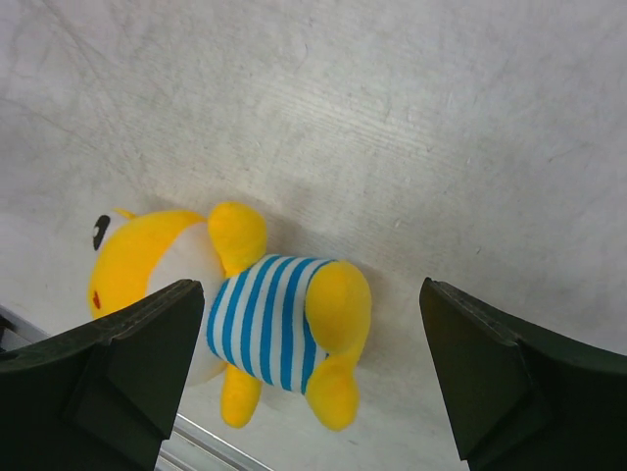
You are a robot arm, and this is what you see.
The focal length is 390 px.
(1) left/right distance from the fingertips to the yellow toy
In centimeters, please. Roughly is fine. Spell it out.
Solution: left: one centimetre
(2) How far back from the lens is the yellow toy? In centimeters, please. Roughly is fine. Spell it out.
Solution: twenty centimetres
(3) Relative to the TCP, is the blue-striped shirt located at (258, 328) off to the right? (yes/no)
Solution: no
